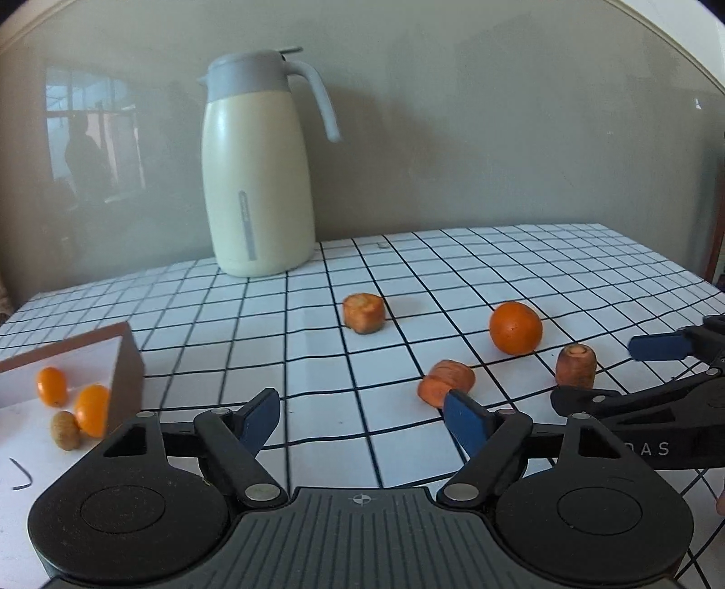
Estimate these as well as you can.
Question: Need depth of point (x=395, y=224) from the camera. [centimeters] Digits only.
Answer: 52.8

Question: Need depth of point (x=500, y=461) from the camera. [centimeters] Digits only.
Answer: 7.1

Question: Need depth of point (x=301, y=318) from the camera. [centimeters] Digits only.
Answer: 31.0

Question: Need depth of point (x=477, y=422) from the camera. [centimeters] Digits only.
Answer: 10.5

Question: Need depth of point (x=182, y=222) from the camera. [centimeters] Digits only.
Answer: 46.0

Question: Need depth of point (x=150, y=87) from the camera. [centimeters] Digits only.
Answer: 34.8

